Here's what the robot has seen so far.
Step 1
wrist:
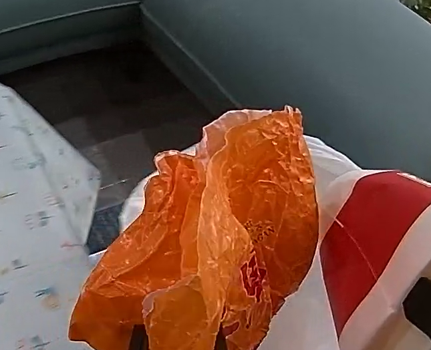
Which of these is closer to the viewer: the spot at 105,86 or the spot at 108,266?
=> the spot at 108,266
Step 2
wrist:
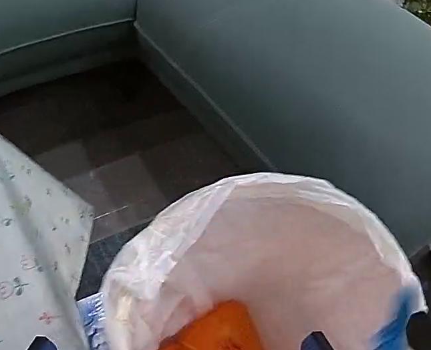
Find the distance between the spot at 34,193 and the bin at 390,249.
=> 39.0cm
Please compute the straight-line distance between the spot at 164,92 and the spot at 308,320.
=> 92.6cm
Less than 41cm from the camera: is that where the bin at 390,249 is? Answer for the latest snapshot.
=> yep
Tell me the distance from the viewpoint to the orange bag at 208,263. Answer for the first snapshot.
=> 10.9cm
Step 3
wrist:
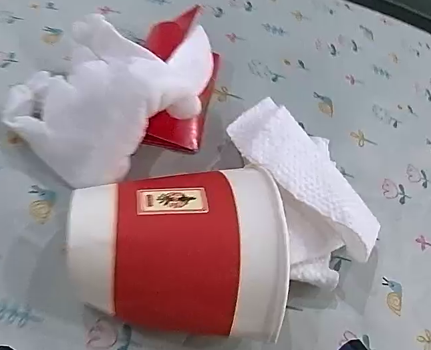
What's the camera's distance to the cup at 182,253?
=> 15.2cm
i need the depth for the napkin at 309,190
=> 19.6cm
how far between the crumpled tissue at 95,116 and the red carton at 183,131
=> 5.7cm
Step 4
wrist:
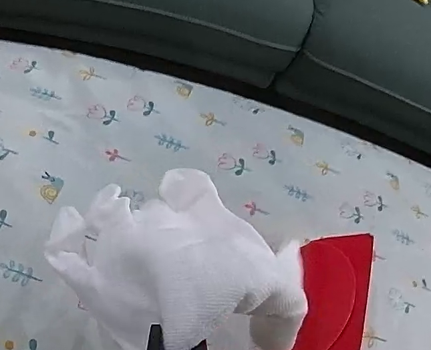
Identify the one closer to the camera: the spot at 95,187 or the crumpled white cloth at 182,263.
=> the crumpled white cloth at 182,263
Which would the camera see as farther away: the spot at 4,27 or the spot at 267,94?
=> the spot at 267,94
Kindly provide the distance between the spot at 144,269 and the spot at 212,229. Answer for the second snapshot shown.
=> 7.5cm
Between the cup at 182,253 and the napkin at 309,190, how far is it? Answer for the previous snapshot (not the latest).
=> 7.6cm
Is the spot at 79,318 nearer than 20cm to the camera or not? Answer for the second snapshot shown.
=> nope
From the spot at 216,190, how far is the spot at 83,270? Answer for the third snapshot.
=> 6.3cm
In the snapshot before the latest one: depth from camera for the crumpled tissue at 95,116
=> 18.4cm
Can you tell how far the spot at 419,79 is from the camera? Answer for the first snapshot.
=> 72.1cm
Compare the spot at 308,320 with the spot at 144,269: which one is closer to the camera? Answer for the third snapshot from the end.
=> the spot at 144,269
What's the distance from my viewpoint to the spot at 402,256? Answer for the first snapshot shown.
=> 13.4cm
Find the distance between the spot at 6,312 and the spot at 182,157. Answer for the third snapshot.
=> 12.1cm
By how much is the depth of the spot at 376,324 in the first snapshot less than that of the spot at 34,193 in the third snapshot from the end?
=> 32.5cm
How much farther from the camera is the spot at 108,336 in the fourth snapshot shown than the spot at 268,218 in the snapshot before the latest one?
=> 2.6cm
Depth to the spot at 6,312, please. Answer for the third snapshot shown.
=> 15.7cm
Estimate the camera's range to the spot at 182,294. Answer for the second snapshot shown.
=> 37.1cm
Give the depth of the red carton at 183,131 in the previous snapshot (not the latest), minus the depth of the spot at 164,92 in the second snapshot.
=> -98.0cm
